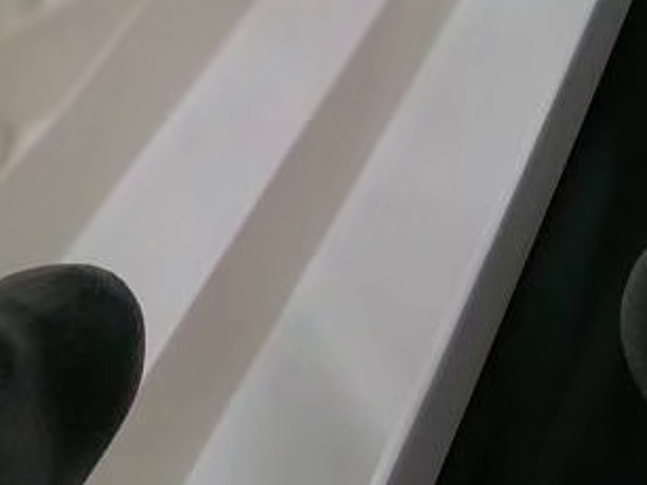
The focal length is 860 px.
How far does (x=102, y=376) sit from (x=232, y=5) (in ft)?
0.59

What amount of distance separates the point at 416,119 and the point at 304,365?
0.237 feet

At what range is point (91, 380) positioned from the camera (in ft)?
0.29

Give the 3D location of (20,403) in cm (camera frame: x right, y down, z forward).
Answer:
(-2.5, 1.3, 7.1)

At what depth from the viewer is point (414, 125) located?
214 mm

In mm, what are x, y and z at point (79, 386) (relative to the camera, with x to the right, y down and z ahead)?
(-24, 14, 86)

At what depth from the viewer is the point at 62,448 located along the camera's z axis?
81mm

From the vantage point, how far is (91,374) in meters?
0.09

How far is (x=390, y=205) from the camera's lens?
0.20 meters

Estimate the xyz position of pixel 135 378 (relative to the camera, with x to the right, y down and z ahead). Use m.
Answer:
(-0.022, 0.016, 0.099)

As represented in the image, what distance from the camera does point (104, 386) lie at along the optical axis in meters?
0.09

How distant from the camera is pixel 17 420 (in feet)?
0.23

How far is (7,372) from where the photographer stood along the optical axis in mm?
70

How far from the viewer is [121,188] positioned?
219mm
